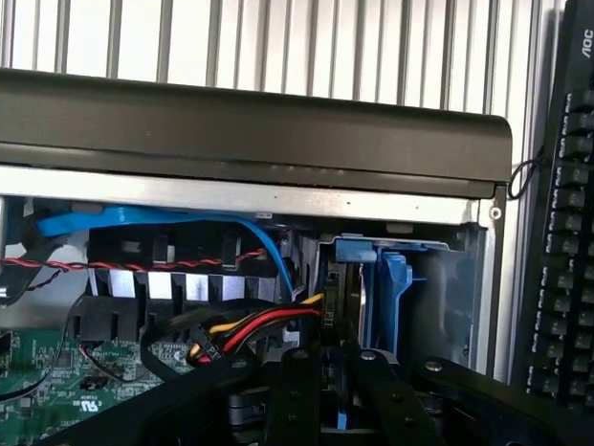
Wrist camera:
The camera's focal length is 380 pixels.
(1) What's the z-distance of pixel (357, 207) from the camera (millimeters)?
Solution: 148
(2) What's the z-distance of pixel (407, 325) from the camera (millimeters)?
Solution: 218
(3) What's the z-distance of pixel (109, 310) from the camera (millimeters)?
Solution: 213
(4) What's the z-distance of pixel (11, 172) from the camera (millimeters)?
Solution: 137
